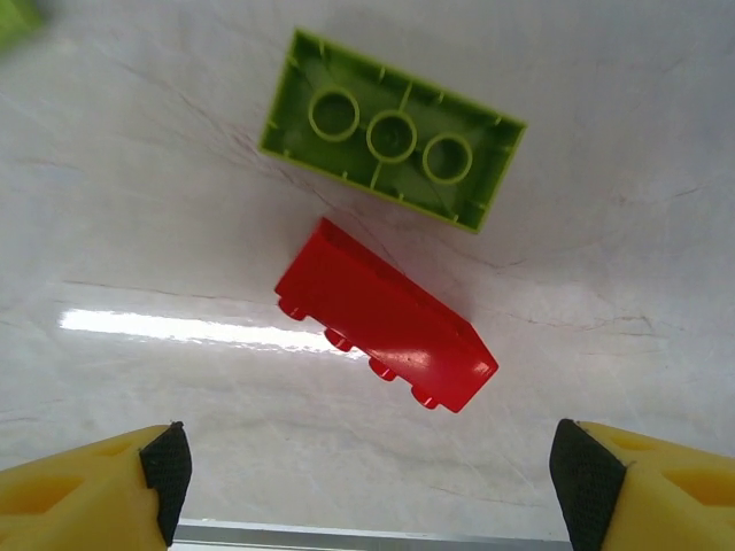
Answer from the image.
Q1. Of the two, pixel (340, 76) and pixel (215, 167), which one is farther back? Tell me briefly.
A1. Comparing pixel (215, 167) and pixel (340, 76), the more distant object is pixel (215, 167).

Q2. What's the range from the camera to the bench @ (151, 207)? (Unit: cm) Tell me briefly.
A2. In this image, the depth of the bench @ (151, 207) is roughly 14.1 cm.

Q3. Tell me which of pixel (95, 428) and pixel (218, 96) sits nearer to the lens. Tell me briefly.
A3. Comparing how far pixel (95, 428) and pixel (218, 96) are from the camera, the nearer is pixel (218, 96).

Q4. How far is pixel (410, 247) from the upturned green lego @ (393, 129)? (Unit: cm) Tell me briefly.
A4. The Euclidean distance from pixel (410, 247) to the upturned green lego @ (393, 129) measures 4.0 cm.

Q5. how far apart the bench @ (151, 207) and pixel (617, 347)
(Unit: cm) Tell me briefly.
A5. The actual distance between the bench @ (151, 207) and pixel (617, 347) is close to 16.5 cm.

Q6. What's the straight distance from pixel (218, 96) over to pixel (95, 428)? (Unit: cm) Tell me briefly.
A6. Measured in 3D, the distance from pixel (218, 96) to pixel (95, 428) is 12.5 cm.

